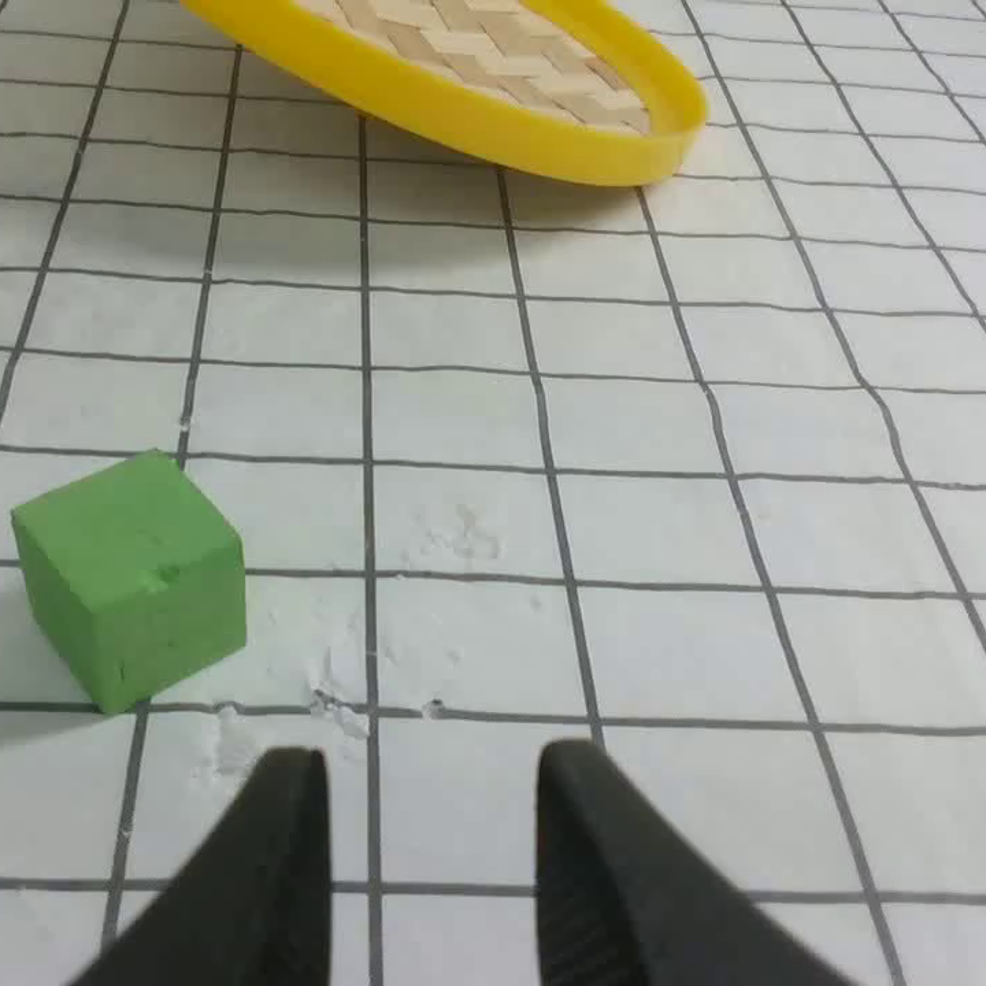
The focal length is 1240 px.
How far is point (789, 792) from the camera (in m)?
0.255
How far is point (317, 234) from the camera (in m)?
0.392
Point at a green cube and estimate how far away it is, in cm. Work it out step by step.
Location: (132, 552)
Edge pixels: (84, 478), (188, 675)
Size in pixels = √((188 − 84)² + (675 − 478)²) = 223 px
True size ≈ 4.7 cm
Depth = focal length × true size / size in pixels = 1240 × 4.7 / 223 = 26.1 cm
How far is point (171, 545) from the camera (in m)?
0.246
